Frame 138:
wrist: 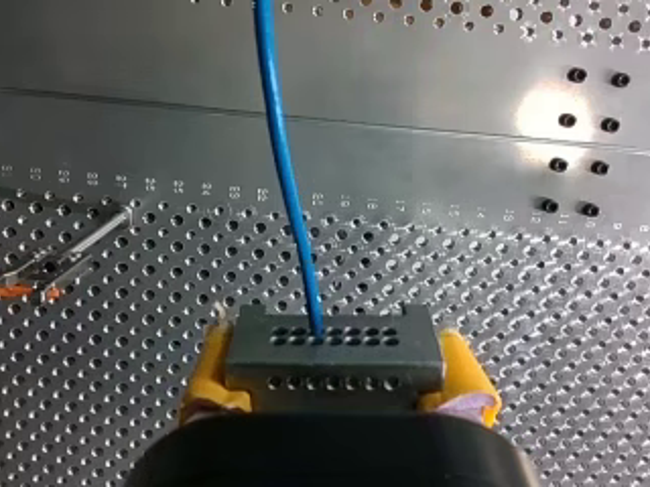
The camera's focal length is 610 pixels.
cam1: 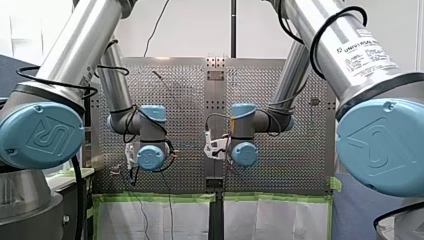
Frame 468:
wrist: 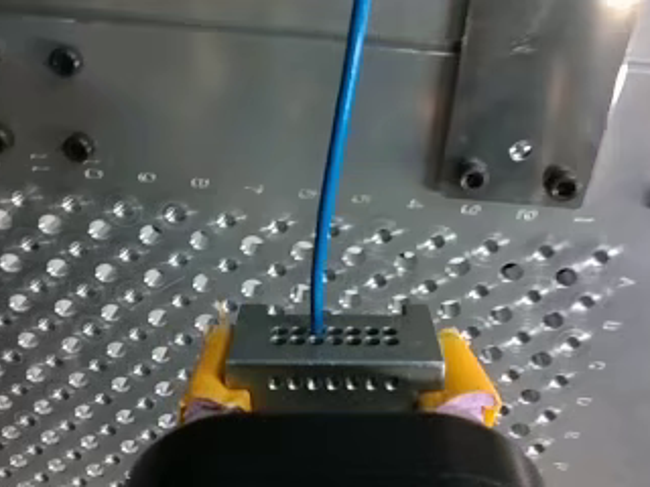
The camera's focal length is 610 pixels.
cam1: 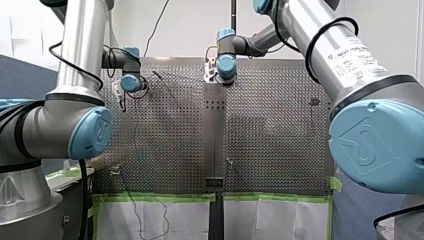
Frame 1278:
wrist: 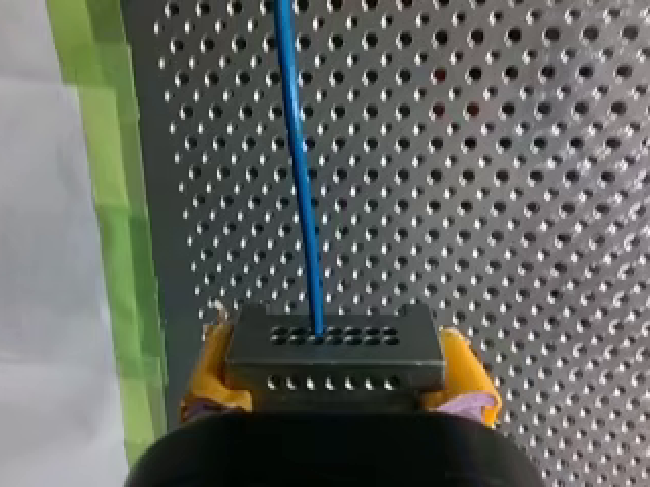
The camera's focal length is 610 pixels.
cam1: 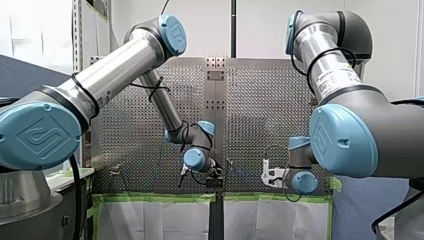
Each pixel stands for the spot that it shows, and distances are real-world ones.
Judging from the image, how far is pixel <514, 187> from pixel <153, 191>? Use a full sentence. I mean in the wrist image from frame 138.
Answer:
The distance separating pixel <514, 187> and pixel <153, 191> is roughly 25.9 cm.
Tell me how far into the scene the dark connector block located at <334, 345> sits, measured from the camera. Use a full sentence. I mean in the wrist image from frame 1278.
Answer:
Relative to the camera, the dark connector block located at <334, 345> sits at a depth of 11.7 cm.
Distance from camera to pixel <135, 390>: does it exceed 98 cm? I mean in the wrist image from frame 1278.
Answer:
No.
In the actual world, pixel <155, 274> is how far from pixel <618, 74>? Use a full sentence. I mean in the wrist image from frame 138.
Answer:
The direct distance between pixel <155, 274> and pixel <618, 74> works out to 35.4 cm.
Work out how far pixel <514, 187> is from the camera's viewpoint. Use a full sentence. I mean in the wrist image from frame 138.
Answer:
Measured from the camera, pixel <514, 187> is 44.0 cm away.
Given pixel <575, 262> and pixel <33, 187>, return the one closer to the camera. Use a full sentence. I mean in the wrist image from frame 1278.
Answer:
Weighing pixel <575, 262> against pixel <33, 187> for camera distance, the nearer is pixel <575, 262>.
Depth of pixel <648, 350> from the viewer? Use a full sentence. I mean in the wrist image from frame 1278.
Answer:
Measured from the camera, pixel <648, 350> is 40.8 cm away.
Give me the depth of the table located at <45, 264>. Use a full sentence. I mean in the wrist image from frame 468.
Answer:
The table located at <45, 264> lies at roughly 25.1 cm from the camera.
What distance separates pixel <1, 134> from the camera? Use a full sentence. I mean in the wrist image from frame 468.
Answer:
Pixel <1, 134> has a depth from the camera of 22.1 cm.
